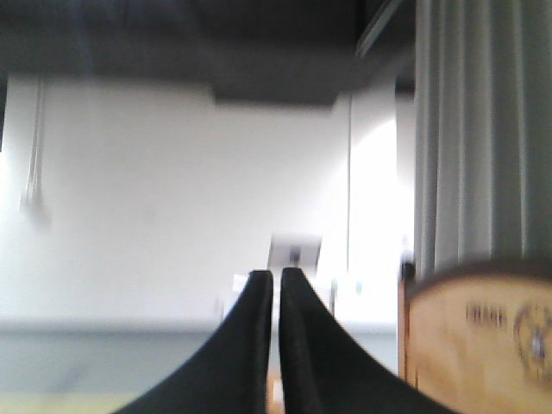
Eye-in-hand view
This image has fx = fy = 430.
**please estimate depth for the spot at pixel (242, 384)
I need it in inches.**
Maybe 2.5 in.

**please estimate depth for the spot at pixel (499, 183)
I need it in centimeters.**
About 117.5 cm from the camera.

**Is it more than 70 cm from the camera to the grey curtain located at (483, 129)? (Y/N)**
Y

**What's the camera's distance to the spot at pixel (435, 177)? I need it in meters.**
Looks like 1.446 m.

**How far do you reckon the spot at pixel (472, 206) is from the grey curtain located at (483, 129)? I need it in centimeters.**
Looks like 22.6 cm.

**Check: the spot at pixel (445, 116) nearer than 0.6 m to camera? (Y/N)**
N

